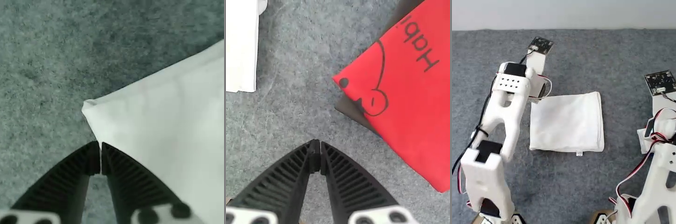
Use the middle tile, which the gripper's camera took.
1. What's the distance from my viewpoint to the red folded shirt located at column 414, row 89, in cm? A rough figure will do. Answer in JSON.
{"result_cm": 20}
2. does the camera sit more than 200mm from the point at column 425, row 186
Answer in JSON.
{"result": true}
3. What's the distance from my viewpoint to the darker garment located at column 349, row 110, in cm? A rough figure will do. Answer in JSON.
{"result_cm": 21}
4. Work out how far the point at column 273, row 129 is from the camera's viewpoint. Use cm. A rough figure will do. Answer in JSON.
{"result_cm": 24}
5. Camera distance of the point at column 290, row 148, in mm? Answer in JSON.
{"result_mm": 248}
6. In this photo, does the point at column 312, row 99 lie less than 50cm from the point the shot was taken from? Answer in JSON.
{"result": true}
